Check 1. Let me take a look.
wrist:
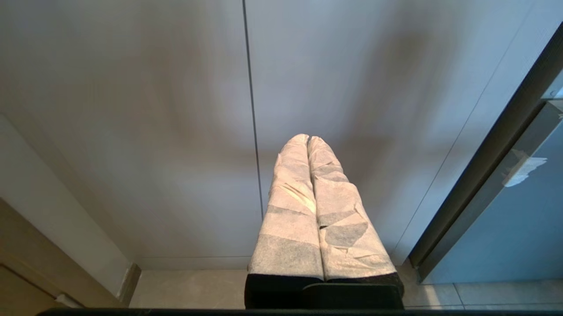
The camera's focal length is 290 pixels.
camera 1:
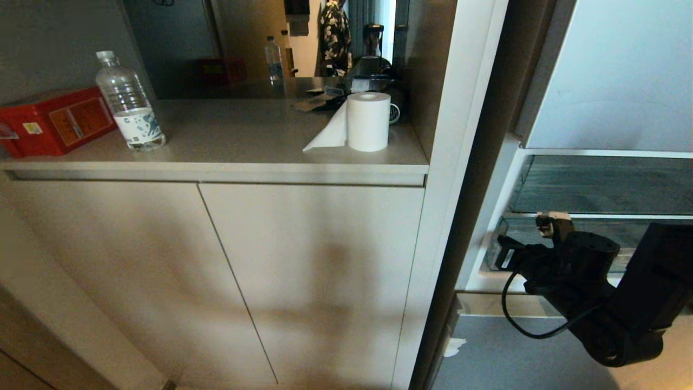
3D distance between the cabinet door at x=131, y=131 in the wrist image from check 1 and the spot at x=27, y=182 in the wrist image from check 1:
240 mm
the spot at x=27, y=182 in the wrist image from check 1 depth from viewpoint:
588 mm
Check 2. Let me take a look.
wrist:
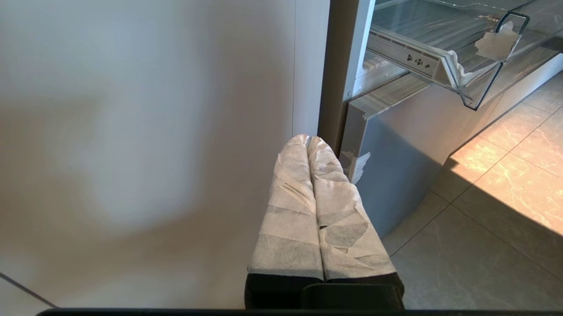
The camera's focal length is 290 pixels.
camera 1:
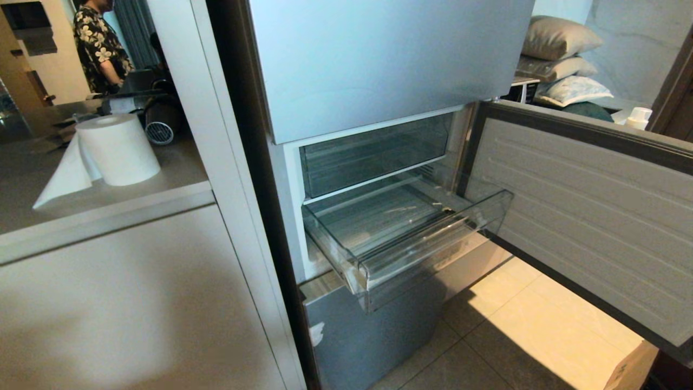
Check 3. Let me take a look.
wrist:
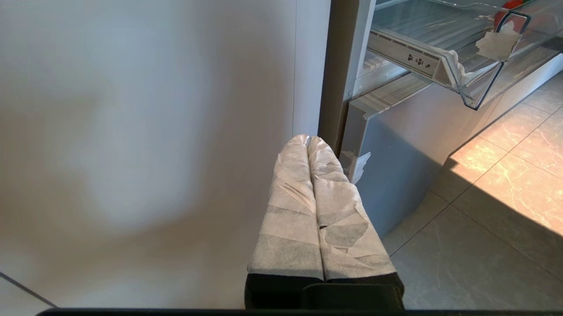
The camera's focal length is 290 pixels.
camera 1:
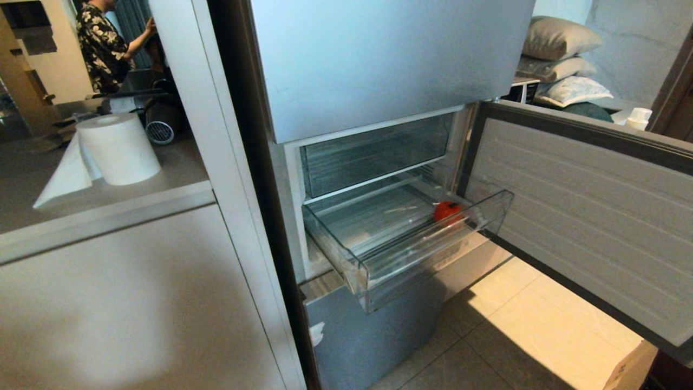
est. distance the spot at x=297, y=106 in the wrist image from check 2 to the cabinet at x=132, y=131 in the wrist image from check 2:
268 mm
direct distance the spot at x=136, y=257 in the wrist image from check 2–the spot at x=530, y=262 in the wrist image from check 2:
1387 mm
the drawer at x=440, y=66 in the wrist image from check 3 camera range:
437 mm
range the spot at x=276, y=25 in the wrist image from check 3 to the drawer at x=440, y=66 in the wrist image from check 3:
264 mm
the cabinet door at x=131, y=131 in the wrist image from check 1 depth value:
591 mm
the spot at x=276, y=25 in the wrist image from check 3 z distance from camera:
370 mm
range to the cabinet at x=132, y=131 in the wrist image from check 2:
330 mm
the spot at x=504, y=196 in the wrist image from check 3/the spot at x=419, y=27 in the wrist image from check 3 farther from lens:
The spot at x=504, y=196 in the wrist image from check 3
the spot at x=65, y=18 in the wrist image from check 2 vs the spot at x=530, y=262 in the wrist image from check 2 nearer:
The spot at x=65, y=18 in the wrist image from check 2
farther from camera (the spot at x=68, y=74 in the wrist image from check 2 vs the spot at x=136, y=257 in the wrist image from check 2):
The spot at x=136, y=257 in the wrist image from check 2
